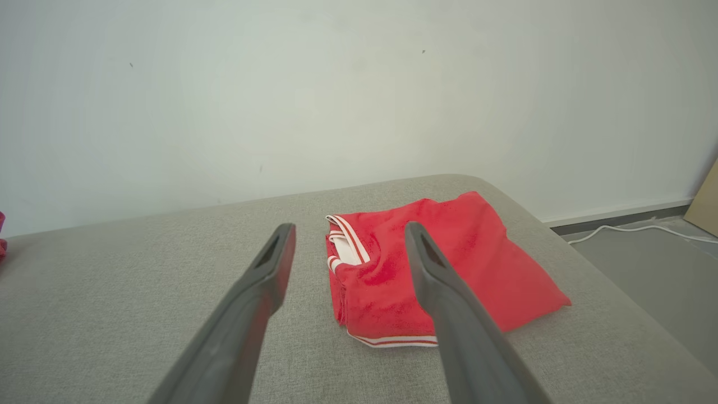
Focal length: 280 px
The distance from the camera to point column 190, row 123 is 551 millimetres.
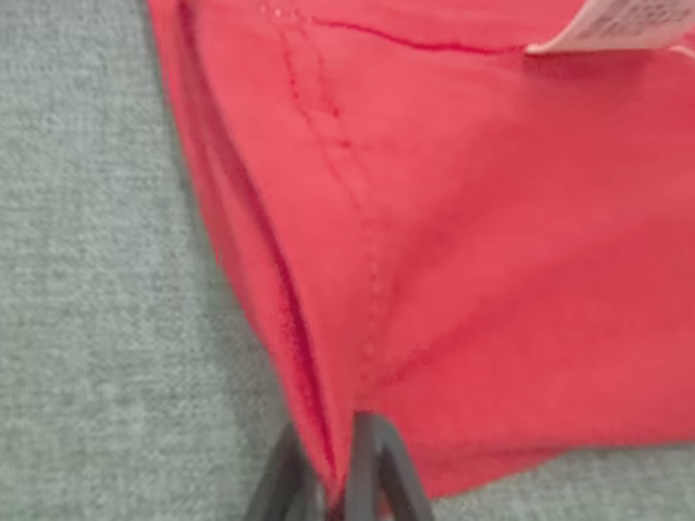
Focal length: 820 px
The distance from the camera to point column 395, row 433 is 92 millimetres.
